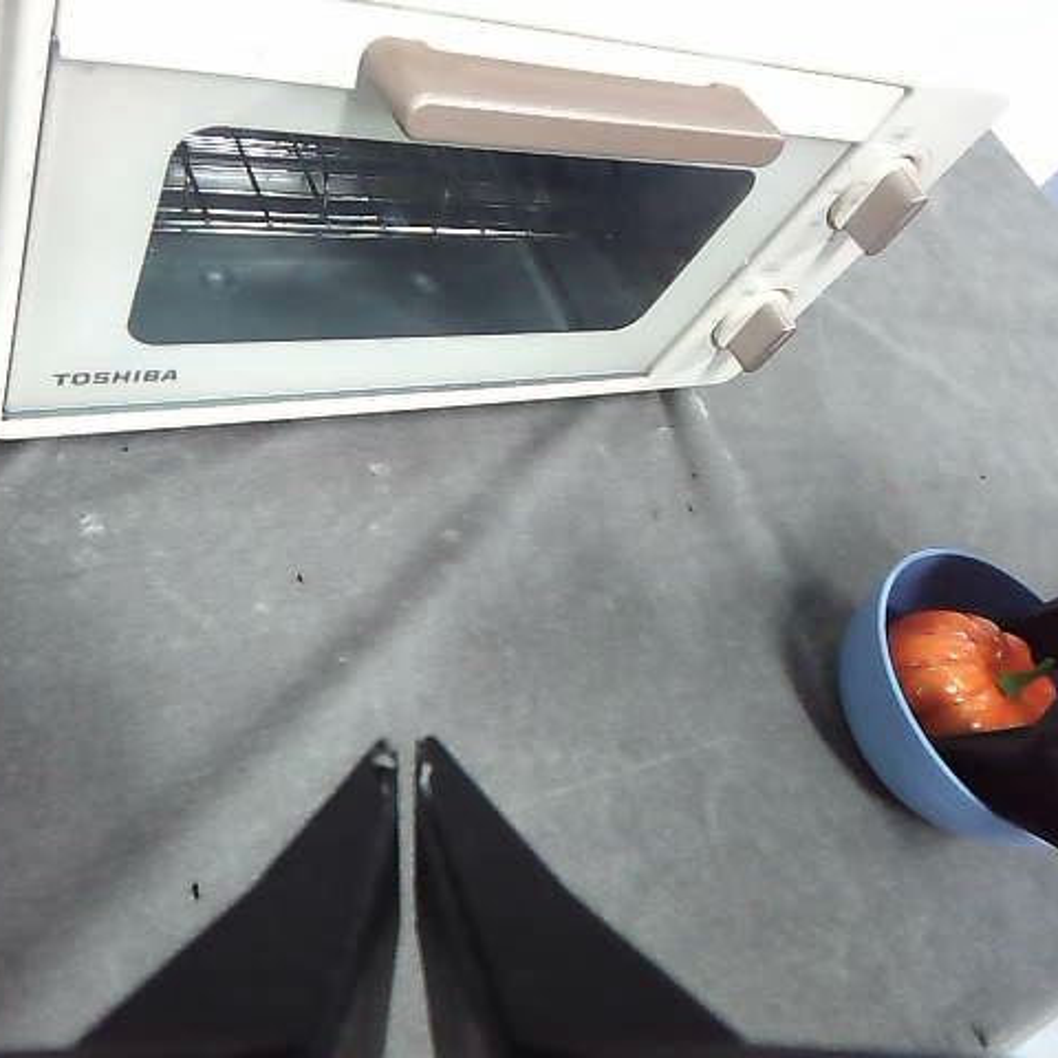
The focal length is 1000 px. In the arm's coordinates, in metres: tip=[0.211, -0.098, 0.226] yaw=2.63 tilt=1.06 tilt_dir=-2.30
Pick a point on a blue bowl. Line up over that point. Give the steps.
Blue bowl: at (933, 578)
Spot straight below the gripper: (158, 1049)
Gap right in the picture ~ 0.322 m
Gap up in the picture ~ 0.211 m
Picture right, in the arm's axes = (cos(yaw), sin(yaw)) = (cos(2.63), sin(2.63)) = (-0.872, 0.490)
Picture up, in the arm's axes = (-sin(yaw), cos(yaw)) = (-0.490, -0.872)
Move = gap right * picture right + gap up * picture up = 0.322 * (-0.872, 0.490) + 0.211 * (-0.490, -0.872) = (-0.384, -0.026) m
Goal = tip + move = (0.211, -0.098) + (-0.384, -0.026) = (-0.173, -0.124) m
Length of the move = sqrt((-0.384)**2 + (-0.026)**2) = 0.385 m
Lined up before the move (within 0.02 m)? 0.385 >= 0.02, so no
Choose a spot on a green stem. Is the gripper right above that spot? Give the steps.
Green stem: at (1012, 682)
Spot straight below the gripper: (158, 1049)
Gap right in the picture ~ 0.331 m
Gap up in the picture ~ 0.152 m
Picture right, in the arm's axes = (cos(yaw), sin(yaw)) = (cos(2.63), sin(2.63)) = (-0.872, 0.490)
Picture up, in the arm's axes = (-sin(yaw), cos(yaw)) = (-0.490, -0.872)
Move = gap right * picture right + gap up * picture up = 0.331 * (-0.872, 0.490) + 0.152 * (-0.490, -0.872) = (-0.363, 0.030) m
Goal = tip + move = (0.211, -0.098) + (-0.363, 0.030) = (-0.152, -0.068) m
Length of the move = sqrt((-0.363)**2 + 0.030**2) = 0.364 m
Lined up (within 0.02 m)? 0.364 >= 0.02, so no
